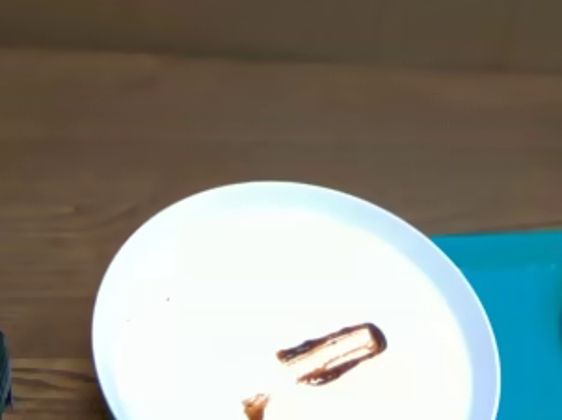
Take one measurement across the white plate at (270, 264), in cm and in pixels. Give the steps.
Actual size ~ 18.1 cm
Opposite edges: (93, 327), (490, 327)
Apparent size = 490 - 93 = 397 px
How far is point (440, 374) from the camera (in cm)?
27.8
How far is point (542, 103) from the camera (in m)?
0.582
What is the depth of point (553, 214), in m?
0.423
